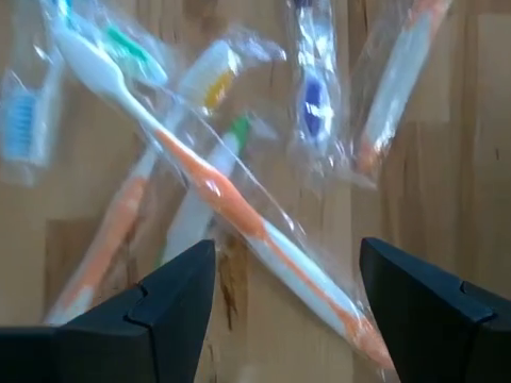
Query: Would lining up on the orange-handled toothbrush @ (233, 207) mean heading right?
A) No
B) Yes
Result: A)
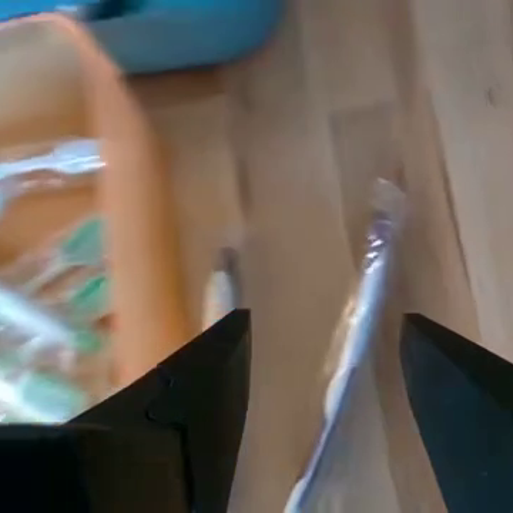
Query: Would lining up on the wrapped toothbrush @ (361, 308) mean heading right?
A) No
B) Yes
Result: B)
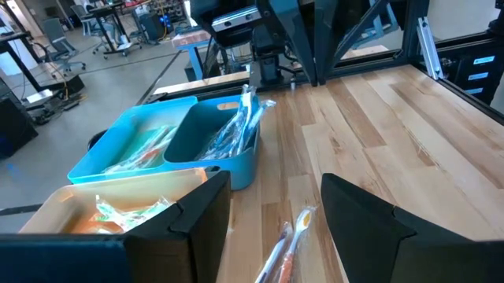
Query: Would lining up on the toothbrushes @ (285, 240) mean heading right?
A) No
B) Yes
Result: B)
